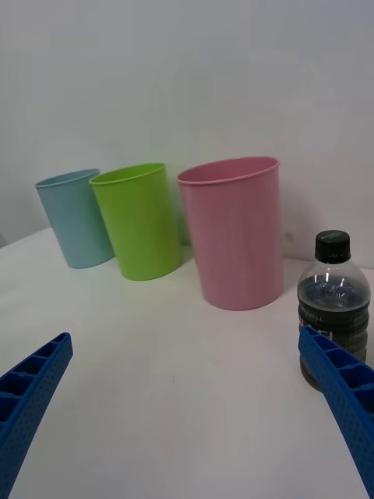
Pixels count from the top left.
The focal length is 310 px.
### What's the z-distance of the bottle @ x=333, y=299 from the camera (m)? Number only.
0.29

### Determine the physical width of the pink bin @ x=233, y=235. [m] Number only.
0.14

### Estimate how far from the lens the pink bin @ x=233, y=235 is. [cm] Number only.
45

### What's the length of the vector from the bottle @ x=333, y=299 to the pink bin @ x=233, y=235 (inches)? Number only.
7

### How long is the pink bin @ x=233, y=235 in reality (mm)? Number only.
265

